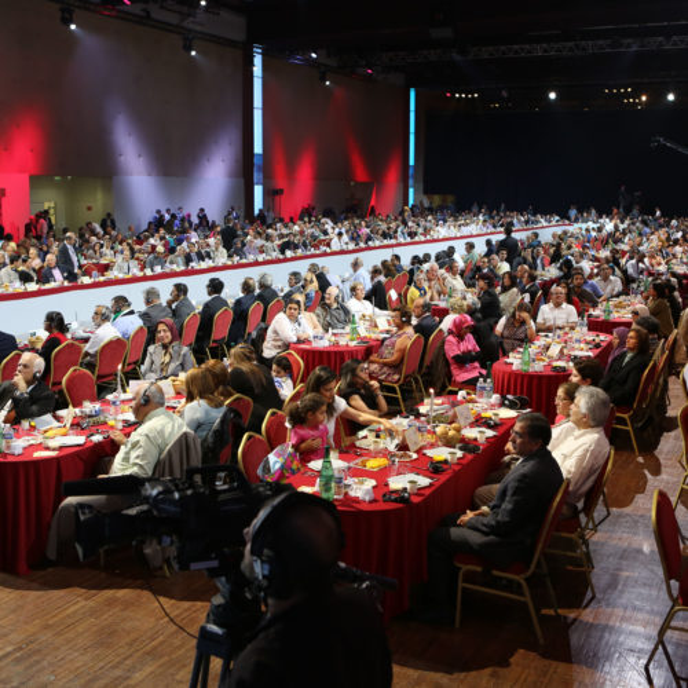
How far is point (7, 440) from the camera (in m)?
4.99
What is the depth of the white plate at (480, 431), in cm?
519.9
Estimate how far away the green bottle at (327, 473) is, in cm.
409.0
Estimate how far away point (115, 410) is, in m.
5.64
